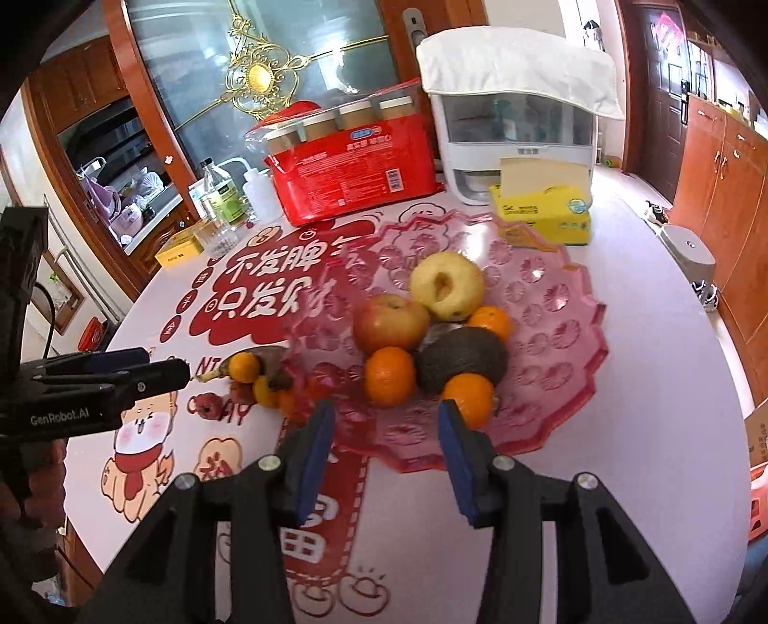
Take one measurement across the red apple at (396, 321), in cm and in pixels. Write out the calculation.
Real size ~ 6.8 cm
Endpoints: (353, 327), (430, 318)
Apparent size = sqrt((430 - 353)**2 + (327 - 318)**2) = 78 px
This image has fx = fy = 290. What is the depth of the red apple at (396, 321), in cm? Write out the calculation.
Depth = focal length * real size / apparent size = 290 * 6.8 / 78 = 25.3 cm
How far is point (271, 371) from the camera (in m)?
0.244
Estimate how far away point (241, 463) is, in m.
0.251
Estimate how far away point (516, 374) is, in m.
0.230
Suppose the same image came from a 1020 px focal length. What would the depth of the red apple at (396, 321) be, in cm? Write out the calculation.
Depth = focal length * real size / apparent size = 1020 * 6.8 / 78 = 88.9 cm
